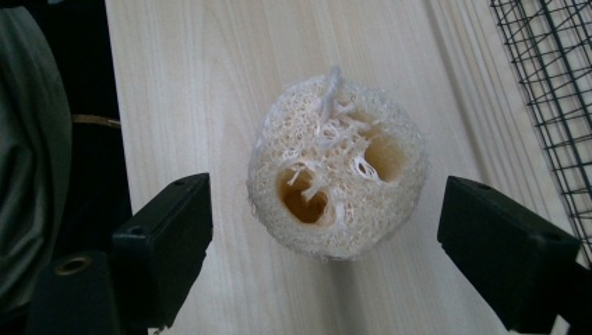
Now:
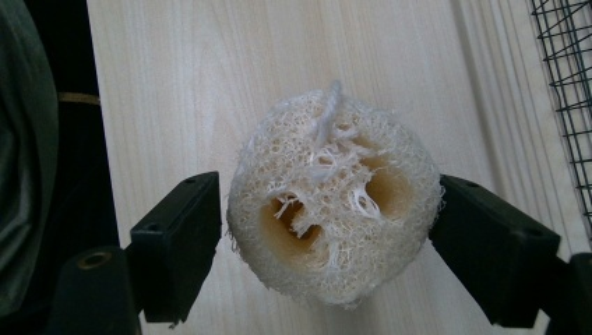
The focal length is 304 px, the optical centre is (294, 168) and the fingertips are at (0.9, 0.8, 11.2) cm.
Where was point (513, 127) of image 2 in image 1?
[491, 121]
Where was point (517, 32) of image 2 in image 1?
[487, 41]
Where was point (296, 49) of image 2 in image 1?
[296, 62]
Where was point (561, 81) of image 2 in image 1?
[528, 78]
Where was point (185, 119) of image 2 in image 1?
[197, 125]
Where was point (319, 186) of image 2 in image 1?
[325, 154]
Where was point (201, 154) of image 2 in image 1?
[212, 156]
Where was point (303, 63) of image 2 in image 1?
[303, 74]
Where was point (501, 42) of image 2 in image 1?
[474, 49]
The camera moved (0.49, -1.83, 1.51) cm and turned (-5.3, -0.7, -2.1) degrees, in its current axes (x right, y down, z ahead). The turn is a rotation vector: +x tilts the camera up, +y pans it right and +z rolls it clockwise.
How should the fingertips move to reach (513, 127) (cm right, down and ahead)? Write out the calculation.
In image 1: (491, 121)
Lens distortion: small
Corrected for the turn = (491, 121) rotated by (5.3, 0.7, 2.1) degrees = (502, 99)
Parallax in y = 99 - 127 = -28 px
Pixels from centre = 99 - 168 = -69 px
Depth = (focal length × move down - pixels from centre × move ahead) / parallax = (304 × (-1.83) - (-69) × 1.51) / (-28) = (-556.32 - (-104.19)) / (-28) = -452.13 / (-28) = 16.1 cm
Right of the camera = (x - centre x) × depth / focal length = (513 - 294) × 16.1 / 304 = 11.6 cm
Down from the camera = (y - centre y) × depth / focal length = (127 - 168) × 16.1 / 304 = -2.2 cm
From the fingertips = (right, down, depth) - fingertips = (11.6, -2.2, 16.1) - (0.9, 0.8, 11.2) = (10.7, -3.0, 4.9) cm
Would closing now pinch that exact spot? no
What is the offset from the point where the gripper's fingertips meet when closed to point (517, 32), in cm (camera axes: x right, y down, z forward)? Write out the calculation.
In image 1: (487, 41)
Lens distortion: small
Corrected for the turn = (487, 41) rotated by (5.3, 0.7, 2.1) degrees = (506, 13)
Parallax in y = 13 - 32 = -19 px
Pixels from centre = 13 - 168 = -155 px
Depth = (focal length × move down - pixels from centre × move ahead) / parallax = (304 × (-1.83) - (-155) × 1.51) / (-19) = (-556.32 - (-234.05)) / (-19) = -322.27 / (-19) = 17.0 cm
Right of the camera = (x - centre x) × depth / focal length = (517 - 294) × 17.0 / 304 = 12.5 cm
Down from the camera = (y - centre y) × depth / focal length = (32 - 168) × 17.0 / 304 = -7.6 cm
From the fingertips = (right, down, depth) - fingertips = (12.5, -7.6, 17.0) - (0.9, 0.8, 11.2) = (11.6, -8.4, 5.8) cm
Would closing now pinch that exact spot? no
